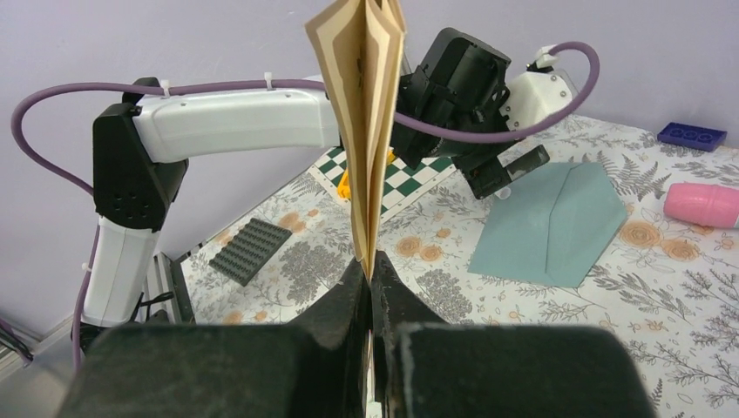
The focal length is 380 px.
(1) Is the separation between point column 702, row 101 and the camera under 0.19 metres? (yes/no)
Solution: No.
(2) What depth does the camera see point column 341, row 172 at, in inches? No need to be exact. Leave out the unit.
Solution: 31
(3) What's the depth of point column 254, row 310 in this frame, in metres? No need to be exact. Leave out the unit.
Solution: 0.59
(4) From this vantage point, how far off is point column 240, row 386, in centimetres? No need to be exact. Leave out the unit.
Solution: 3
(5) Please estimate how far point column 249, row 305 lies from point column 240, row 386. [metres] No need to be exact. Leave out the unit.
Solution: 0.62
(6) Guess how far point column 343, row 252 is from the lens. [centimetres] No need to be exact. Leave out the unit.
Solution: 61
